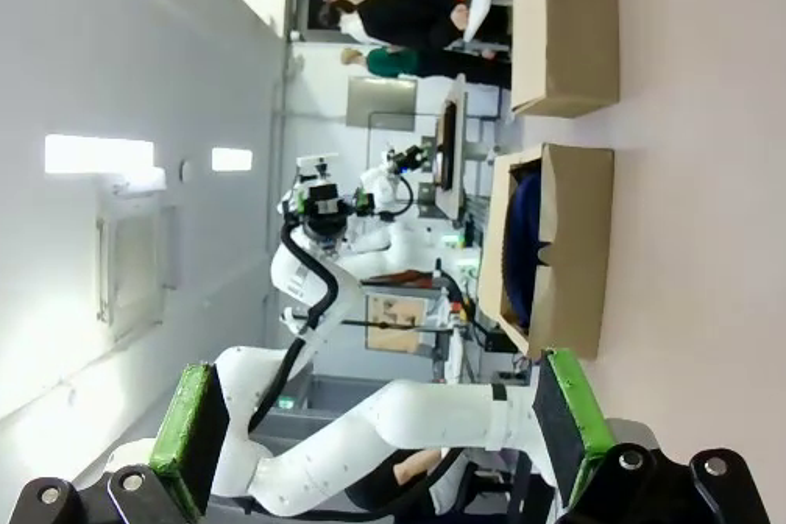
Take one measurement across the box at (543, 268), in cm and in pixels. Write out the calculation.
Real size ≈ 23.7 cm
Endpoints: (535, 358), (555, 145)
Size in pixels = √((555 - 535)² + (358 - 145)²) = 214 px
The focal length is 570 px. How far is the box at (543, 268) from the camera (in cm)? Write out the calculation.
Distance from the camera = focal length × real size / size in pixels = 570 × 23.7 / 214 = 63.1 cm
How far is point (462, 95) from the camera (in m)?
2.25
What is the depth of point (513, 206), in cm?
71.8
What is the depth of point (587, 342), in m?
0.59
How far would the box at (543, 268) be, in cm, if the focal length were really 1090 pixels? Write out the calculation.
Distance from the camera = focal length × real size / size in pixels = 1090 × 23.7 / 214 = 120.7 cm
